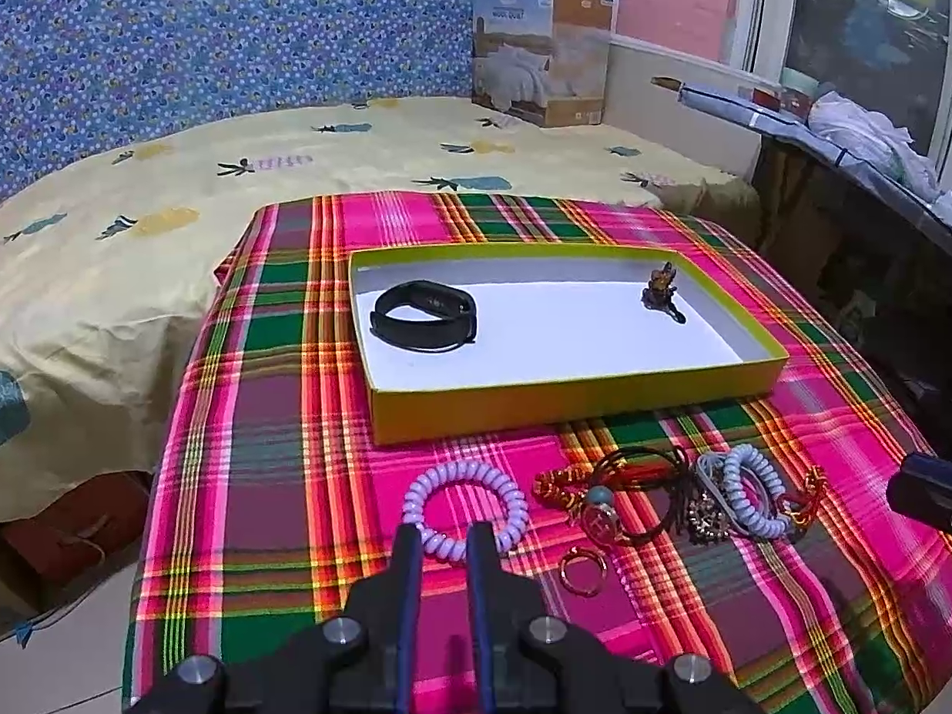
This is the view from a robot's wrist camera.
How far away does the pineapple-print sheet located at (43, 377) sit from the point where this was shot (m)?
I'd say 0.377 m.
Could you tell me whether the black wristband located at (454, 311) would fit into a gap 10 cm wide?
Yes
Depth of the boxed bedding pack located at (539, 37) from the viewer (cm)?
Roughly 109.9 cm.
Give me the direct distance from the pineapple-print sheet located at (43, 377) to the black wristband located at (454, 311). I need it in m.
It comes to 0.446 m.
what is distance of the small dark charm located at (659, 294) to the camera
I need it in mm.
About 333 mm.
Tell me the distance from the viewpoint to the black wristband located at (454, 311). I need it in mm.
Looks like 297 mm.
